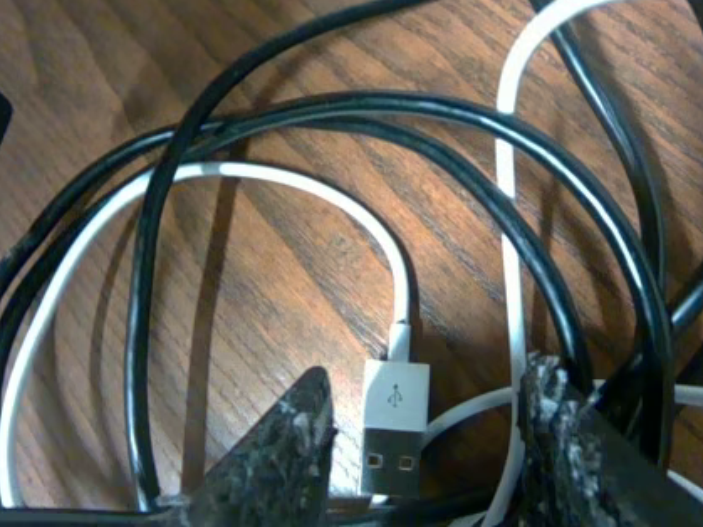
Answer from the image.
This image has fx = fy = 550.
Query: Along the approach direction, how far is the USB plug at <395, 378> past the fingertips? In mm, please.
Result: roughly 14 mm
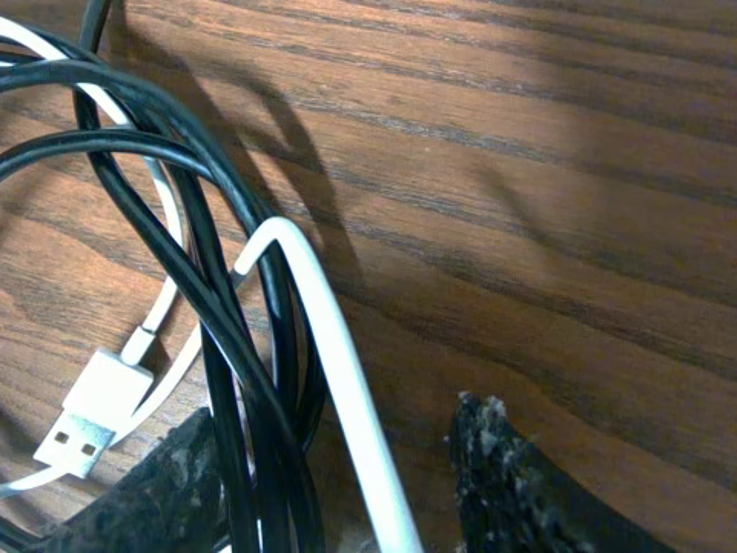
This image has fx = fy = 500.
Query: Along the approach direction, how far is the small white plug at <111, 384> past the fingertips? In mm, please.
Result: roughly 19 mm
